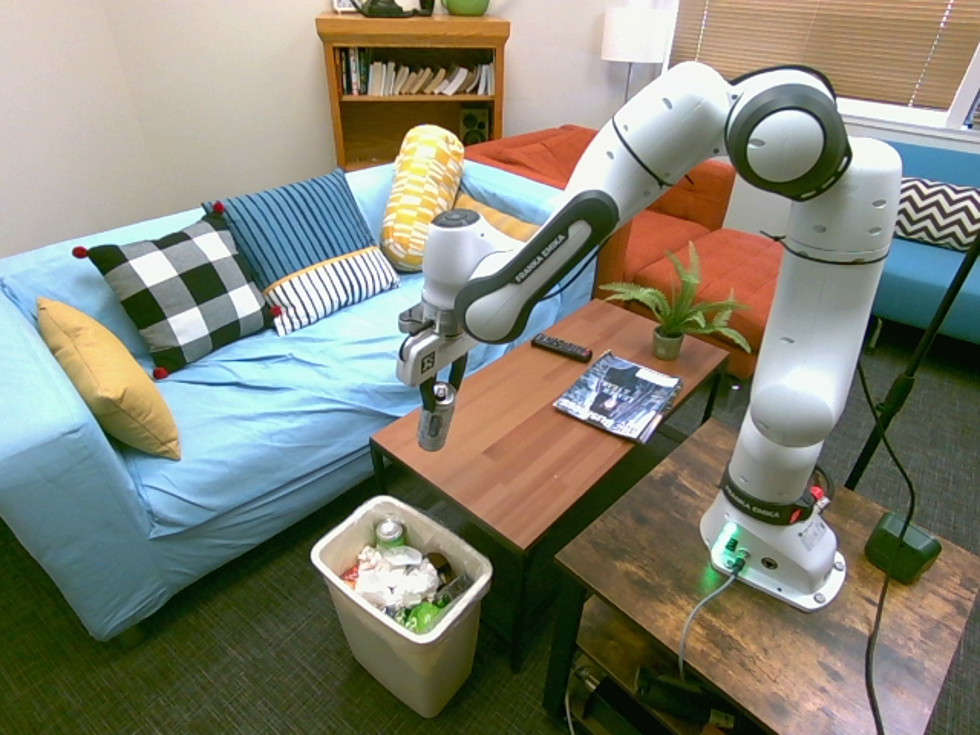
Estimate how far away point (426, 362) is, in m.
0.937
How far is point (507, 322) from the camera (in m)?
0.789
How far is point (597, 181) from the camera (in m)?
0.712
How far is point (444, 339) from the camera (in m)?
0.950
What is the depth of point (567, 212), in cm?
71.7
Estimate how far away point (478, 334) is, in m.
0.807
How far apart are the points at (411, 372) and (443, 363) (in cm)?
7.5
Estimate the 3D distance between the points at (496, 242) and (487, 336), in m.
0.143
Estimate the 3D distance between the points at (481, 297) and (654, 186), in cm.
24.7
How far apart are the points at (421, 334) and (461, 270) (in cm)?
12.1
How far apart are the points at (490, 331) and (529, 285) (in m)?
0.081
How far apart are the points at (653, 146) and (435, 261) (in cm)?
33.0
